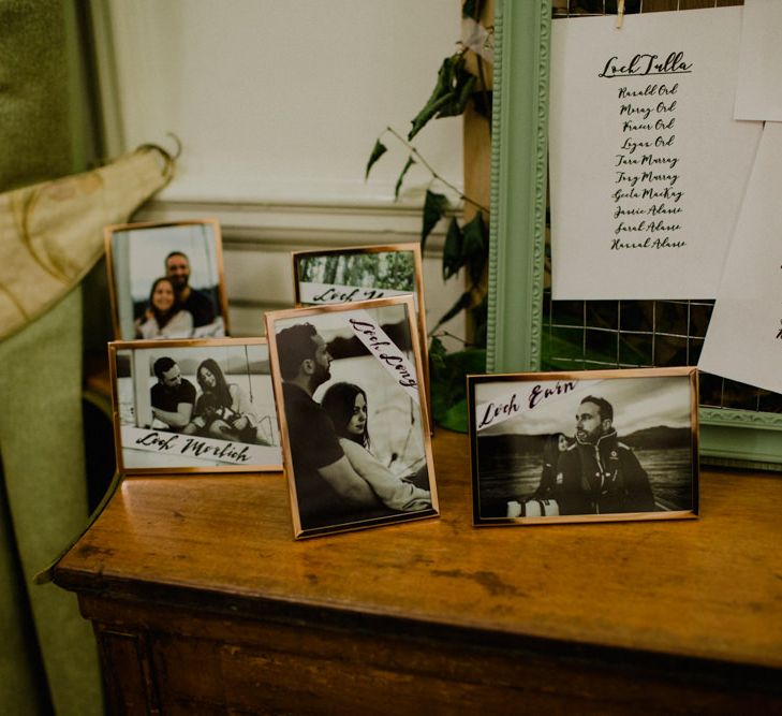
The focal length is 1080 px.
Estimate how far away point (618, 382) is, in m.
0.740
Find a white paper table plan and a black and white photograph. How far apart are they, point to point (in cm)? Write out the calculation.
White paper table plan: at (646, 154), depth ≈ 75.9 cm
Black and white photograph: at (352, 414), depth ≈ 75.1 cm
Gap across the image ≈ 27.6 cm
Depth gap = 75.9 - 75.1 = 0.8 cm
Straight-line distance = √(gap across the image² + depth gap²) = √(27.6² + 0.8²) = 27.6 cm
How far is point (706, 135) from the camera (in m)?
0.746
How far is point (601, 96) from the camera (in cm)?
75.8
